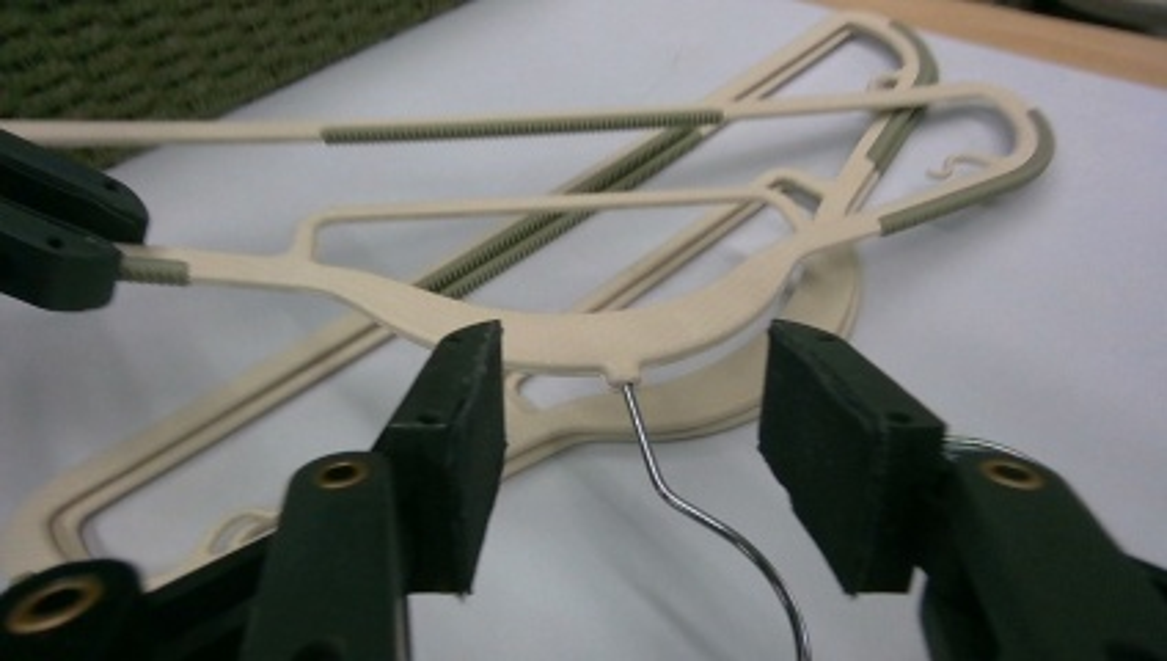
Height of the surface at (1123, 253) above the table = 0.0 cm
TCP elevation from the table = 6.9 cm
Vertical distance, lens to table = 15.9 cm
